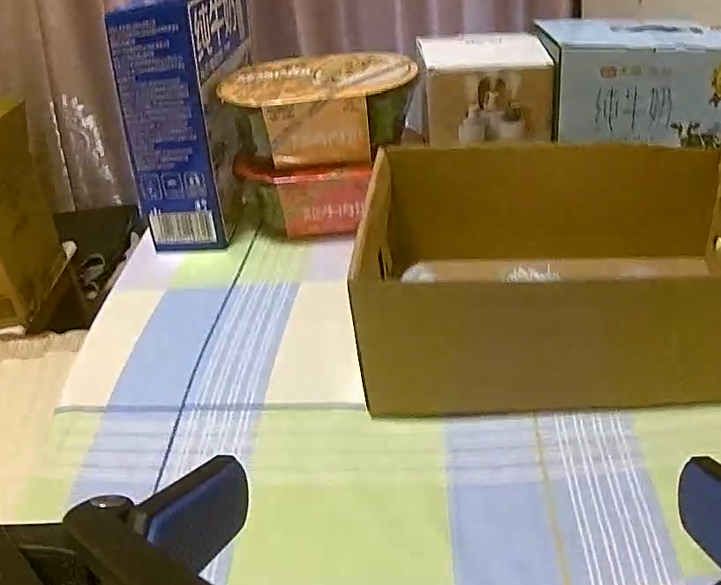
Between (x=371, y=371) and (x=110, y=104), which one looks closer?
(x=371, y=371)

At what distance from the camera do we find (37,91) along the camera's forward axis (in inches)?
65.13

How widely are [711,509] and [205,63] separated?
635 mm

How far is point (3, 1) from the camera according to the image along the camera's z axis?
4.890 feet

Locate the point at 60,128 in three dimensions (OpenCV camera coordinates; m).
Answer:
(-0.876, -0.464, 1.717)

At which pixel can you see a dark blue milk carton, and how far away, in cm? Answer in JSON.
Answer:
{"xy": [184, 104], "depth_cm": 62.4}

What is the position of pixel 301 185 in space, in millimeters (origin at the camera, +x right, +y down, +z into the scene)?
(-62, -109, 667)

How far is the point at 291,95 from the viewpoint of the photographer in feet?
1.999

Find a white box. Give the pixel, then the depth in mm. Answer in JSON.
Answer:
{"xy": [484, 91], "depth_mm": 634}

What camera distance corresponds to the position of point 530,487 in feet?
1.411

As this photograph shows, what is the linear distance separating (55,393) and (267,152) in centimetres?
57.8

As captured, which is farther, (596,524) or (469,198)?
(469,198)

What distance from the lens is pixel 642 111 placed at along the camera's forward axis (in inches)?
25.08

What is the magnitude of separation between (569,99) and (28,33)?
5.113 ft

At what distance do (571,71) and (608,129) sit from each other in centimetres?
8.0

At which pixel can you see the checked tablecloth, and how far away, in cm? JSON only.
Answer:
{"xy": [348, 536], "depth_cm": 41.6}

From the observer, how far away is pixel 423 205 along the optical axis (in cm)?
62.3

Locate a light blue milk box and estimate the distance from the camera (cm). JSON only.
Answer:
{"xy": [665, 86], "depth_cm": 61.9}

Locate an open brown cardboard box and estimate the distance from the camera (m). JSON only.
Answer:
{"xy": [573, 342], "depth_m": 0.436}

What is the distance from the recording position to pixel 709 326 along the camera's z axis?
41.3 cm

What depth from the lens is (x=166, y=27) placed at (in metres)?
0.576

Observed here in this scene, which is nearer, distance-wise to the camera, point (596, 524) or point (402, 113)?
point (596, 524)
